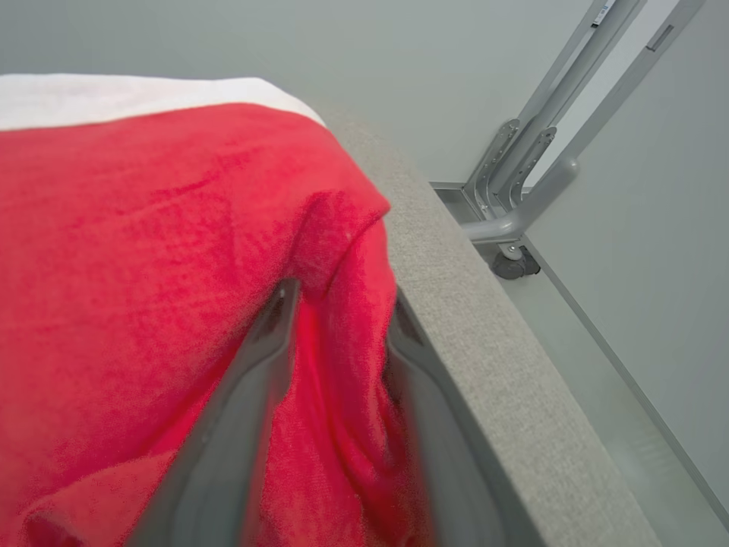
[request] how far away is the spot at (64, 61) from the camera in this shot
[reply] ~433 mm
[request] Tell me: the spot at (23, 46) or the spot at (601, 115), which is nearer the camera?
[reply] the spot at (23, 46)
[request] Report the point-to-point distance between the spot at (622, 243) and the spot at (64, 61).
[reply] ~805 mm
[request] How far is the spot at (447, 299) from me, looking through this camera?
[reply] ~219 mm
[request] The spot at (522, 124) and the spot at (601, 115): distance?
[reply] ~161 mm
[request] Give an estimate of the distance between the spot at (447, 299) and the spot at (416, 228).
[reply] ~58 mm
[request] Depth reading at the spot at (416, 228)?
[reply] ~252 mm
[request] Quick one: depth of the spot at (522, 124)?
[reply] ~757 mm
